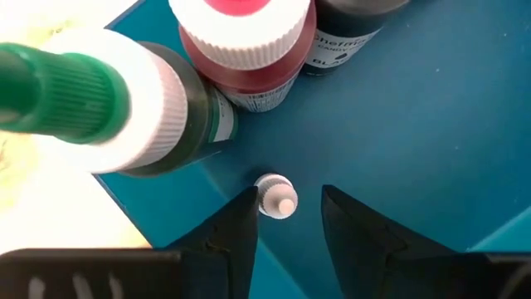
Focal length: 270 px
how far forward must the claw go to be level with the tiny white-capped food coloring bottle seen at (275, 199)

0.2 inches.

